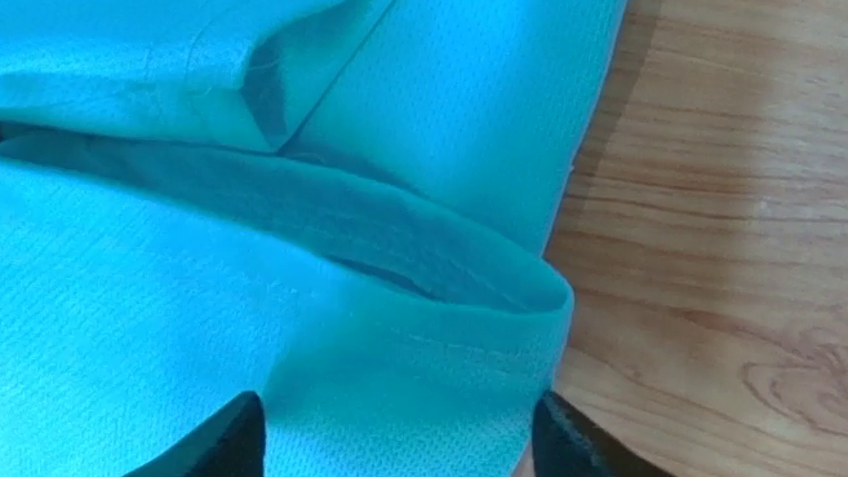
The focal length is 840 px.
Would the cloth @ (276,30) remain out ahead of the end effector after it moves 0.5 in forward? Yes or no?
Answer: Yes
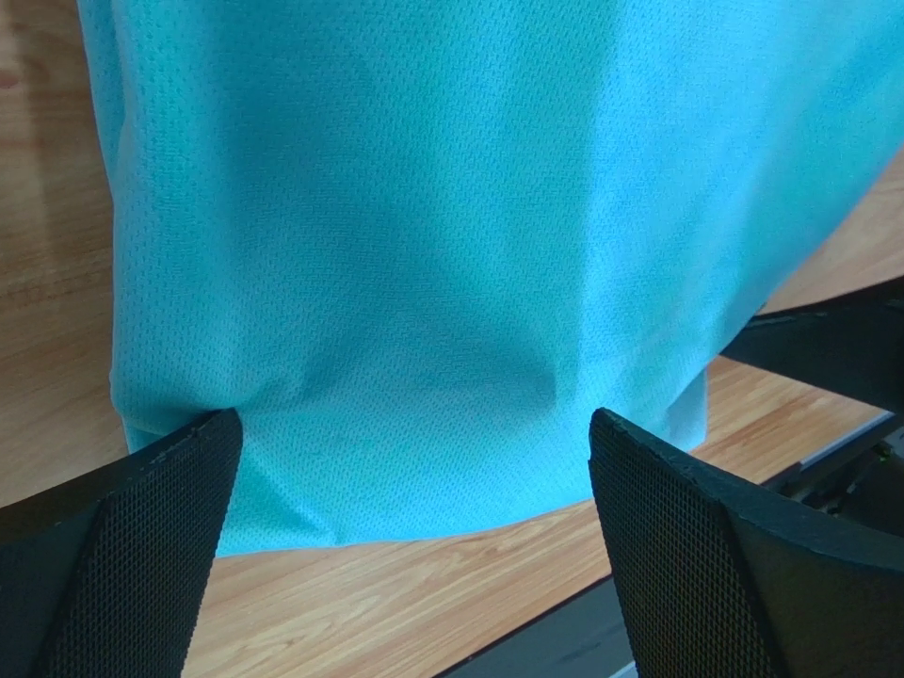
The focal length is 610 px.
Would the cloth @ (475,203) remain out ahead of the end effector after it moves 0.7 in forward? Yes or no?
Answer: Yes
